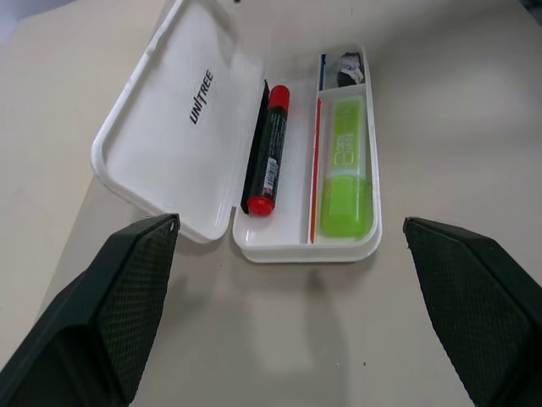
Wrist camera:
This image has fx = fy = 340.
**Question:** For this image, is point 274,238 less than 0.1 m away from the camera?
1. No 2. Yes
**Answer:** 1

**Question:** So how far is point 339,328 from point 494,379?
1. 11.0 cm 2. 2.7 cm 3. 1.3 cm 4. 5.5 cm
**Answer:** 1

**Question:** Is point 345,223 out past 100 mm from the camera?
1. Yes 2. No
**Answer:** 1

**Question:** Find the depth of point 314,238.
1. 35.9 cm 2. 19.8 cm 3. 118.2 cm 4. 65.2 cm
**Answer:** 2

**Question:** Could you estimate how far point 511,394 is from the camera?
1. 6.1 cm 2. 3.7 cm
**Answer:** 1

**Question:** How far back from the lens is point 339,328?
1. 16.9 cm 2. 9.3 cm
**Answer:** 1

